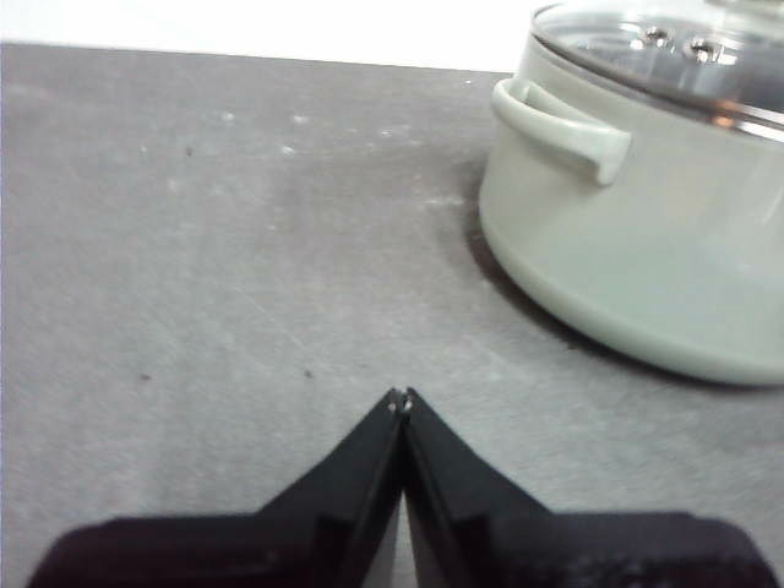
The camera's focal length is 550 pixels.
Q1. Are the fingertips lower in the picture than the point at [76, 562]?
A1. no

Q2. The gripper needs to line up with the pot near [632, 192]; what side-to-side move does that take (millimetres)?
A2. 102 millimeters right

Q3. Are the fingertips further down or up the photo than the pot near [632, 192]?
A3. down

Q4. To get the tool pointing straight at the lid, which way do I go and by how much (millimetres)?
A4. 214 millimeters right, 92 millimeters up

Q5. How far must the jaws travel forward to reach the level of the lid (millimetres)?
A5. 308 millimeters

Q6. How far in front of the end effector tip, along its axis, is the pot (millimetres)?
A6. 131 millimeters

